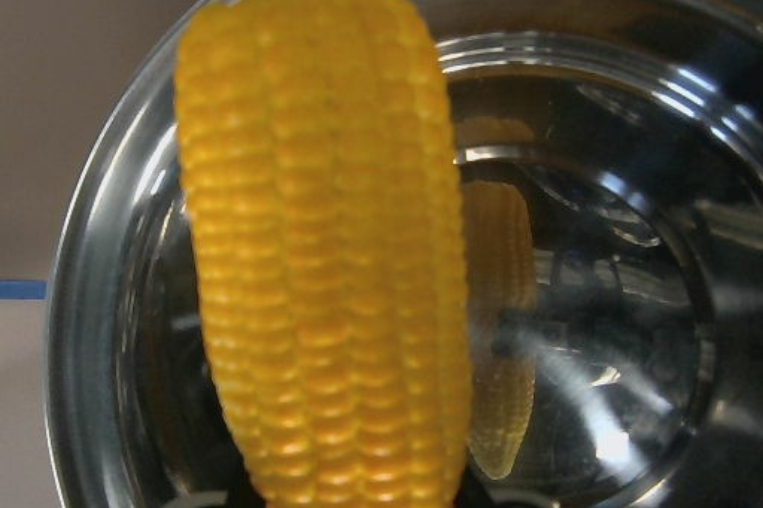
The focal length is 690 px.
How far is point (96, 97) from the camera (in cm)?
36.1
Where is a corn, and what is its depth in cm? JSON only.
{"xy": [321, 175], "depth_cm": 11.0}
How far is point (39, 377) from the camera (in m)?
0.37
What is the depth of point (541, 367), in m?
0.25
